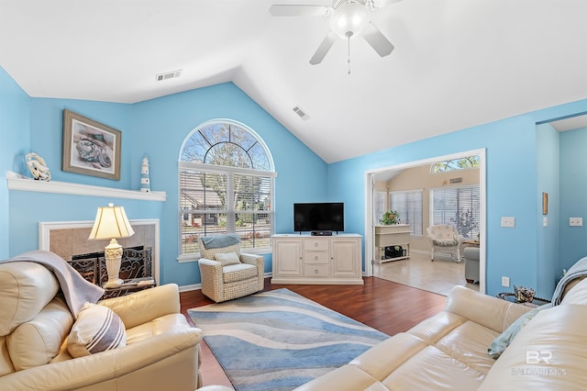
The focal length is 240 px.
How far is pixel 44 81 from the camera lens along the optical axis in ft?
7.07

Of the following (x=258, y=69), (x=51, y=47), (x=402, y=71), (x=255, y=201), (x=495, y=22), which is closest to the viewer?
(x=51, y=47)

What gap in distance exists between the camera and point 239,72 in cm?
387

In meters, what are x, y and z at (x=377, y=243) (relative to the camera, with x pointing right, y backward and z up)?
(1.98, -5.76, -1.14)

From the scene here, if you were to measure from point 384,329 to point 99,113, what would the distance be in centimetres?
407

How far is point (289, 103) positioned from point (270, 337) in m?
3.40

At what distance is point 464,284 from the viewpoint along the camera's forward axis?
4.04 meters

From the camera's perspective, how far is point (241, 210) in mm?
4383

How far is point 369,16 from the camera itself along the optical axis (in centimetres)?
169

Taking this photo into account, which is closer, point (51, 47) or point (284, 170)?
point (51, 47)

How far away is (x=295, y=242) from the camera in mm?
4211

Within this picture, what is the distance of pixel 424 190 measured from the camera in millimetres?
7094

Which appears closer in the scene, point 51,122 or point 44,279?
point 44,279

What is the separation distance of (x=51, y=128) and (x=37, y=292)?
7.20ft

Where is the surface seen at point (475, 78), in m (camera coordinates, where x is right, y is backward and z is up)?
(1.97, -2.64, 1.27)

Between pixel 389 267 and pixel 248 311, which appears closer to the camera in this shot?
pixel 248 311

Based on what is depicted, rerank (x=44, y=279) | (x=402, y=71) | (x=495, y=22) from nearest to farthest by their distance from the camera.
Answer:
(x=44, y=279) → (x=495, y=22) → (x=402, y=71)

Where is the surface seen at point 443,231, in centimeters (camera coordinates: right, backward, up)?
(382, -621, -92)

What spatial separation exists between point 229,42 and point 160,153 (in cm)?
186

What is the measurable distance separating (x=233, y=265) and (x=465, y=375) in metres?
2.91

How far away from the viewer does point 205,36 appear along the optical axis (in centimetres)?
244

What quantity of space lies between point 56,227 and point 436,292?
4.69 meters

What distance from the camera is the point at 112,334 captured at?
1236 mm
